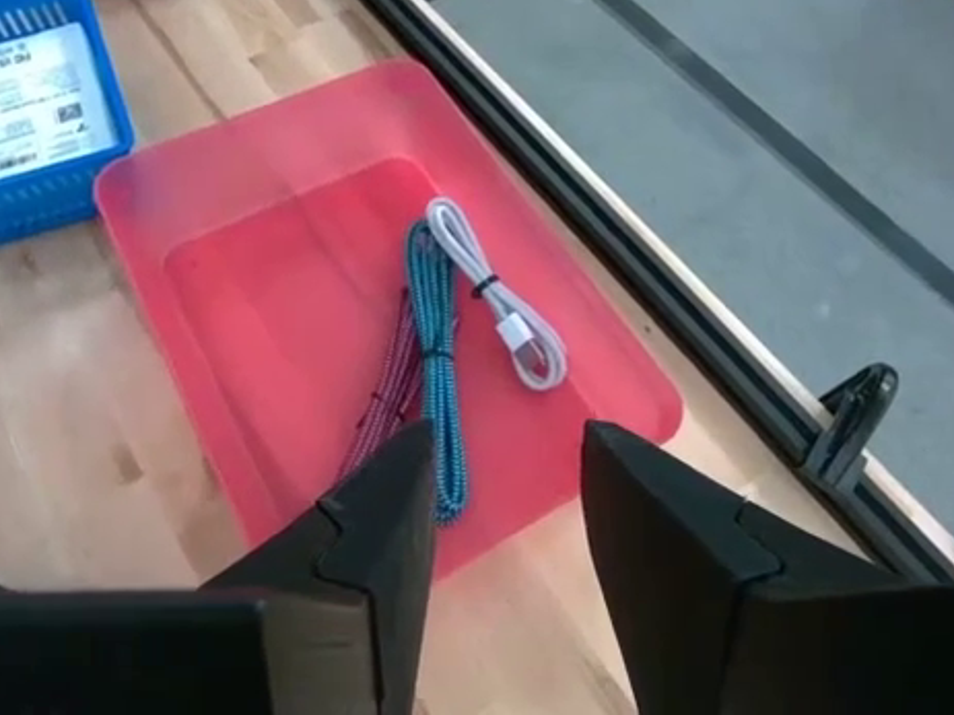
| fingertip-to-blue bin at (38, 200) displacement | Left 23.8 cm, up 0.0 cm and forward 26.7 cm. |
| Euclidean distance to the pink tray at (262, 211) from fingertips | 33.4 cm. |
